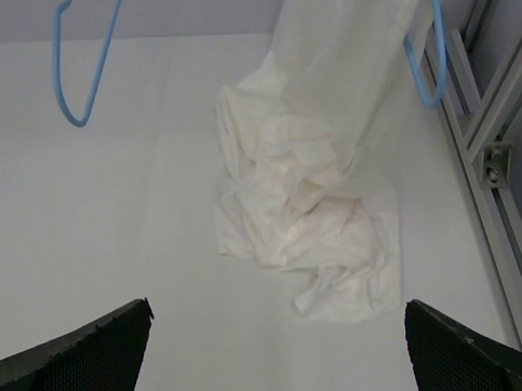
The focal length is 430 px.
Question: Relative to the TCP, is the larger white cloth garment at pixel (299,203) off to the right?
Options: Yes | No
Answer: Yes

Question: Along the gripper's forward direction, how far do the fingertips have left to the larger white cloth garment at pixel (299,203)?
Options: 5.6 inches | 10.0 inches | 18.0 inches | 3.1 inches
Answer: 10.0 inches

